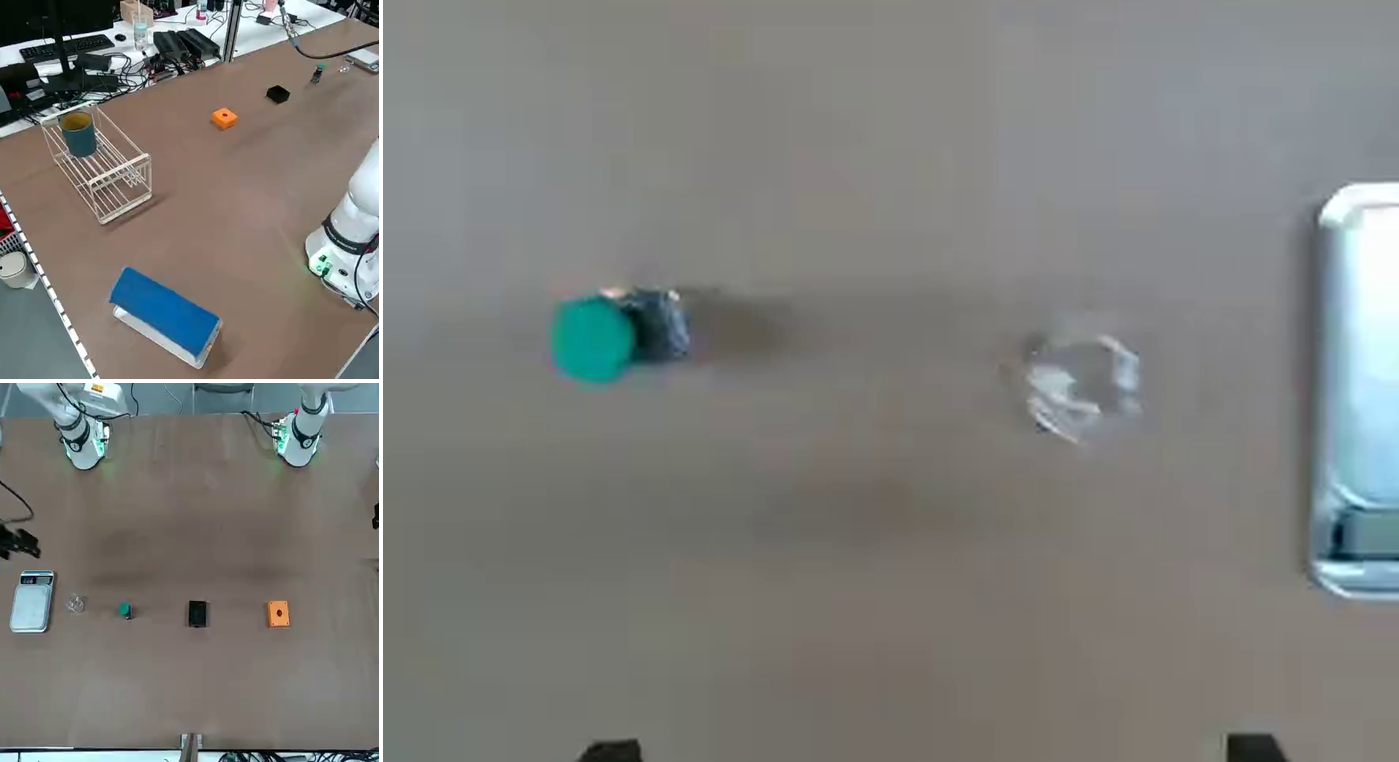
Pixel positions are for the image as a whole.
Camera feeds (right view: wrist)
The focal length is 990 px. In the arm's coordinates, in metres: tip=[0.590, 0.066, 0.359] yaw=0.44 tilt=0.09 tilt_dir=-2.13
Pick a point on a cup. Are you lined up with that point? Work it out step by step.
Cup: at (1077, 385)
Where the gripper would land: (1039, 389)
Offset right in the picture ≈ 0.019 m
Offset up in the picture ≈ 0.001 m
Picture right, in the arm's axes = (cos(yaw), sin(yaw)) = (cos(0.44), sin(0.44)) = (0.905, 0.426)
Picture up, in the arm's axes = (-sin(yaw), cos(yaw)) = (-0.426, 0.905)
Move = offset right * picture right + offset up * picture up = 0.019 * (0.905, 0.426) + 0.001 * (-0.426, 0.905) = (0.017, 0.009) m
New position = tip + move = (0.590, 0.066) + (0.017, 0.009) = (0.607, 0.075) m
Length of the move = sqrt(0.017^2 + 0.009^2) = 0.019 m
Lined up (within 0.02 m)? 0.019 < 0.02, so yes
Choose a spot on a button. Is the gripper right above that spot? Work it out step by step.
Button: at (606, 339)
Where the gripper would land: (1039, 389)
Offset right in the picture ≈ -0.188 m
Offset up in the picture ≈ 0.032 m
Picture right, in the arm's axes = (cos(yaw), sin(yaw)) = (cos(0.44), sin(0.44)) = (0.905, 0.426)
Picture up, in the arm's axes = (-sin(yaw), cos(yaw)) = (-0.426, 0.905)
Move = offset right * picture right + offset up * picture up = -0.188 * (0.905, 0.426) + 0.032 * (-0.426, 0.905) = (-0.184, -0.051) m
New position = tip + move = (0.590, 0.066) + (-0.184, -0.051) = (0.406, 0.015) m
Length of the move = sqrt((-0.184)^2 + (-0.051)^2) = 0.191 m
Lined up (within 0.02 m)? 0.191 >= 0.02, so no
